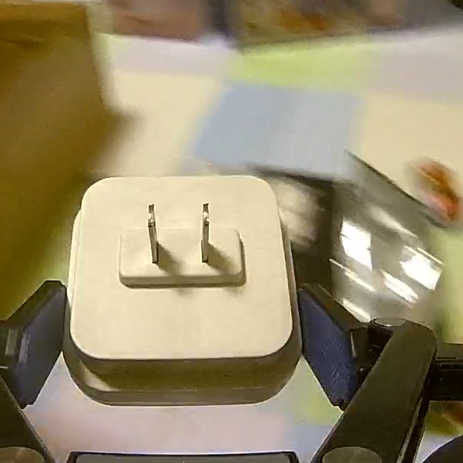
Q: Can the hand, opened 10 cm, get around the white plug adapter?
[A] Yes [B] No
A: [A]
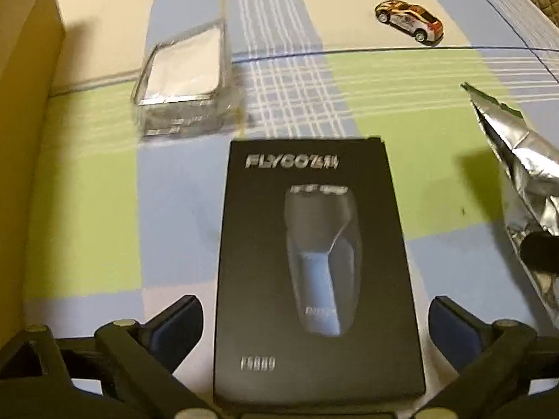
Q: Can the hand, opened 6 cm, get around the black box?
[A] No [B] Yes
A: [A]
